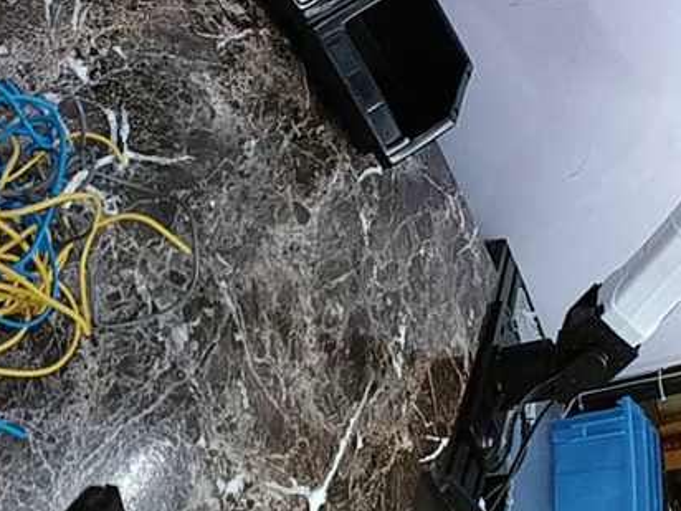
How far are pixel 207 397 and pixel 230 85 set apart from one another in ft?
0.619

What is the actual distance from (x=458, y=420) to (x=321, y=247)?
0.740 feet

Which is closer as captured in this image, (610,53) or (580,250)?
(610,53)

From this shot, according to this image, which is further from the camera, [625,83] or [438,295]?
[625,83]

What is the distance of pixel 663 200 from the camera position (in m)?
0.623

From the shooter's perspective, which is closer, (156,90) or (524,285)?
(156,90)

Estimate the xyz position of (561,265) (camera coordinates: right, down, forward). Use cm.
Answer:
(29.5, 1.7, 72.2)

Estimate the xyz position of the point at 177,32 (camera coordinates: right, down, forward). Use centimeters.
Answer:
(-9.4, -13.1, 30.5)

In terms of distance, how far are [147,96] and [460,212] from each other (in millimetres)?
409

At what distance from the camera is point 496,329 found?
0.592 m

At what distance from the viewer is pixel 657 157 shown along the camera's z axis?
60.0 cm

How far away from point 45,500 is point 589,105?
0.636m

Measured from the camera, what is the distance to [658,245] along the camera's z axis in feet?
1.407

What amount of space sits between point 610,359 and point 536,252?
271mm

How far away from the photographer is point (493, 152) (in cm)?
67.7

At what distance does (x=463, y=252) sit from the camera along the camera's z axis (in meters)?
0.590

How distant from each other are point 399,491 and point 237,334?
185 mm

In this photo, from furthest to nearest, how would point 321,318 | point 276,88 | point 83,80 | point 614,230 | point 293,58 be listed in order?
point 614,230 > point 293,58 > point 276,88 > point 321,318 > point 83,80

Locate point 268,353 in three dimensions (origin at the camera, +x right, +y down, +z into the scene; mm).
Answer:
(-39, 54, 307)

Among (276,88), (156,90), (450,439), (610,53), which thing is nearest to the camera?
(156,90)

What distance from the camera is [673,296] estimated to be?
43.1 centimetres

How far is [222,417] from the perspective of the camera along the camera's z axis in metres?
0.267

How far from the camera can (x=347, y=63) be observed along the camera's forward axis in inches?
15.31
